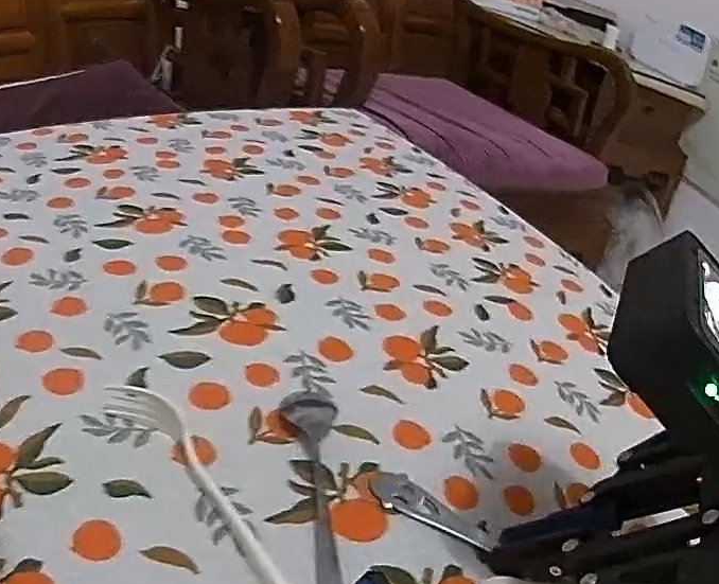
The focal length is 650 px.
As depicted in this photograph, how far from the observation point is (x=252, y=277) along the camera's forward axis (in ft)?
1.427

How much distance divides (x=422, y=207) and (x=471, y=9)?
1.197m

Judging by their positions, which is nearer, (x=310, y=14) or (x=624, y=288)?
(x=624, y=288)

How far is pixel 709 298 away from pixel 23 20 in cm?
125.4

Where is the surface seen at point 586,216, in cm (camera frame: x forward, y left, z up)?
(130.0, -47.7, 16.8)

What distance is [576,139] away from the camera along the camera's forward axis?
1392 millimetres

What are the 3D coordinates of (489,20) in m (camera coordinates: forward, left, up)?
(1.529, -0.358, 0.681)

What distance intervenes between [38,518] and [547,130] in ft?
4.689

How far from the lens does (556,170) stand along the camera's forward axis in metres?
1.178

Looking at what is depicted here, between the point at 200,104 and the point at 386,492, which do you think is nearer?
the point at 386,492

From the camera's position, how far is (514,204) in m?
1.133

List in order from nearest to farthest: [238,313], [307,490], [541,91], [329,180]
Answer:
[307,490] → [238,313] → [329,180] → [541,91]

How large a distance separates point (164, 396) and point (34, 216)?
0.226 meters

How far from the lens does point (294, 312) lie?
0.410m

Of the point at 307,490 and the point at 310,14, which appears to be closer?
the point at 307,490

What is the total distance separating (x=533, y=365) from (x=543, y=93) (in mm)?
1181

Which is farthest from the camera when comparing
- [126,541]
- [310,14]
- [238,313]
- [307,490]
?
[310,14]

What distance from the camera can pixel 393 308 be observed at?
440 mm

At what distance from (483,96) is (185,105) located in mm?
825

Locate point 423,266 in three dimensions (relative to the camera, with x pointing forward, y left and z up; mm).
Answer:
(504, -50, 20)

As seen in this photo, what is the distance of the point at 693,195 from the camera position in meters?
1.735

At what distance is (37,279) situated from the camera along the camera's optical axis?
15.11 inches

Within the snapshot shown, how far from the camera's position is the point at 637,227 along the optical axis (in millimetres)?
1770
